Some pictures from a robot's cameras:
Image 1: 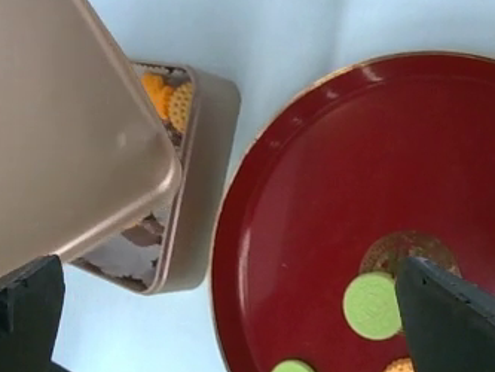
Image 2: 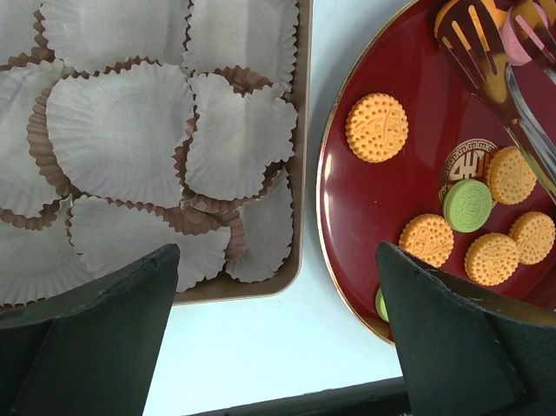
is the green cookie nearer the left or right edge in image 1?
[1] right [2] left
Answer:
[1]
